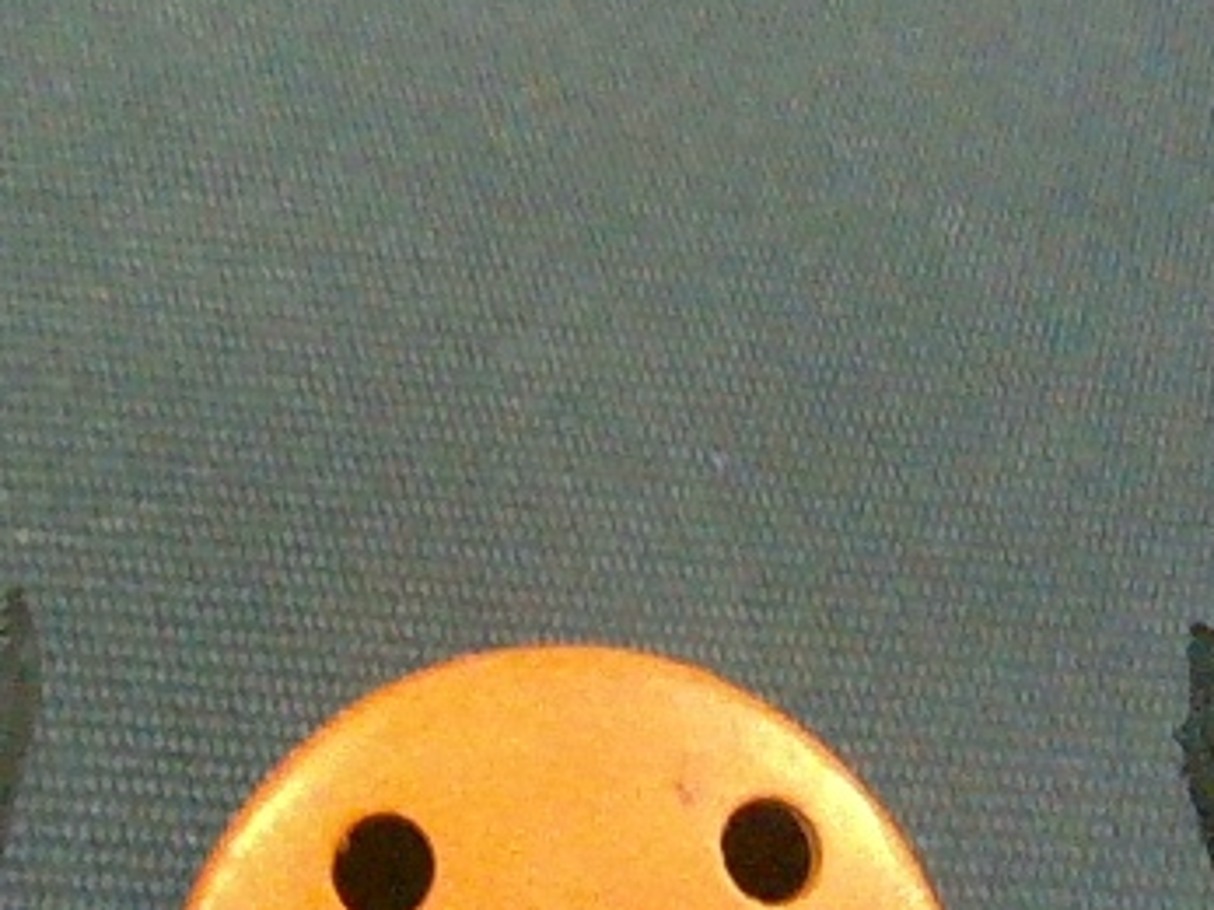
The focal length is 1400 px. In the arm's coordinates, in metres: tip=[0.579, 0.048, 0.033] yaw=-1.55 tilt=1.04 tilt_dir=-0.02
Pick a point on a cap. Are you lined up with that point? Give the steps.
Cap: at (572, 894)
Spot straight below the gripper: (516, 780)
Error right in the image ≈ -0.004 m
Error up in the image ≈ -0.020 m
Image right, in the arm's axes = (cos(yaw), sin(yaw)) = (cos(-1.55), sin(-1.55)) = (0.021, -1.000)
Image up, in the arm's axes = (-sin(yaw), cos(yaw)) = (1.000, 0.021)
Move = error right × image right + error up × image up = -0.004 × (0.021, -1.000) + (-0.020) × (1.000, 0.021) = (-0.020, 0.004) m
New position = tip + move = (0.579, 0.048) + (-0.020, 0.004) = (0.559, 0.052) m
Length of the move = √((-0.020)² + 0.004²) = 0.02040 m
Lined up (within 0.02 m)? 0.02040 ≥ 0.02, so no
